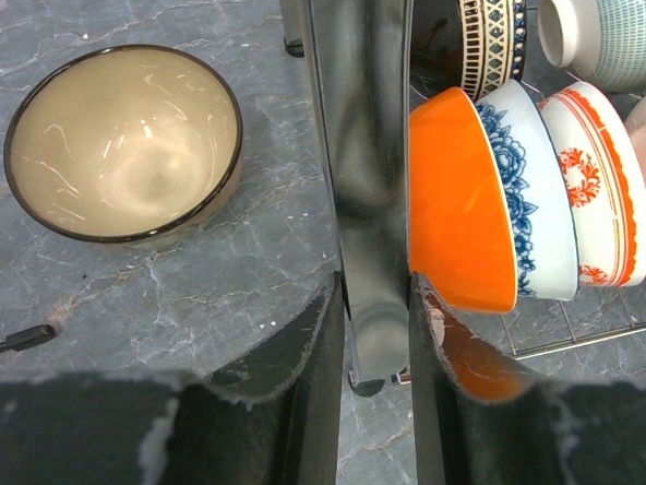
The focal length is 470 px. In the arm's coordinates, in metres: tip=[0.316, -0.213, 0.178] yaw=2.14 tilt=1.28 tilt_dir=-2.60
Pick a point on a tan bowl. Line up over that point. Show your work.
Tan bowl: at (122, 153)
Spot straight below the gripper: (376, 285)
Error right in the picture ≈ -0.160 m
Error up in the picture ≈ 0.126 m
Picture right, in the arm's axes = (cos(yaw), sin(yaw)) = (cos(2.14), sin(2.14)) = (-0.539, 0.842)
Picture up, in the arm's axes = (-sin(yaw), cos(yaw)) = (-0.842, -0.539)
Move = error right × picture right + error up × picture up = -0.160 × (-0.539, 0.842) + 0.126 × (-0.842, -0.539) = (-0.020, -0.203) m
New position = tip + move = (0.316, -0.213) + (-0.020, -0.203) = (0.296, -0.416) m
Length of the move = √((-0.020)² + (-0.203)²) = 0.204 m
Lined up already (within 0.02 m)? 0.204 ≥ 0.02, so no
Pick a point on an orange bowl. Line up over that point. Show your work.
Orange bowl: at (463, 252)
Spot straight below the gripper: (376, 285)
Error right in the picture ≈ 0.039 m
Error up in the picture ≈ 0.025 m
Picture right, in the arm's axes = (cos(yaw), sin(yaw)) = (cos(2.14), sin(2.14)) = (-0.539, 0.842)
Picture up, in the arm's axes = (-sin(yaw), cos(yaw)) = (-0.842, -0.539)
Move = error right × picture right + error up × picture up = 0.039 × (-0.539, 0.842) + 0.025 × (-0.842, -0.539) = (-0.042, 0.019) m
New position = tip + move = (0.316, -0.213) + (-0.042, 0.019) = (0.274, -0.194) m
Length of the move = √((-0.042)² + 0.019²) = 0.046 m
Lined up already (within 0.02 m)? 0.046 ≥ 0.02, so no
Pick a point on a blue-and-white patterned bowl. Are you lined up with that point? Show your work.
Blue-and-white patterned bowl: at (512, 120)
Spot straight below the gripper: (376, 285)
Error right in the picture ≈ 0.062 m
Error up in the picture ≈ 0.082 m
Picture right, in the arm's axes = (cos(yaw), sin(yaw)) = (cos(2.14), sin(2.14)) = (-0.539, 0.842)
Picture up, in the arm's axes = (-sin(yaw), cos(yaw)) = (-0.842, -0.539)
Move = error right × picture right + error up × picture up = 0.062 × (-0.539, 0.842) + 0.082 × (-0.842, -0.539) = (-0.102, 0.008) m
New position = tip + move = (0.316, -0.213) + (-0.102, 0.008) = (0.214, -0.205) m
Length of the move = √((-0.102)² + 0.008²) = 0.102 m
Lined up (within 0.02 m)? 0.102 ≥ 0.02, so no
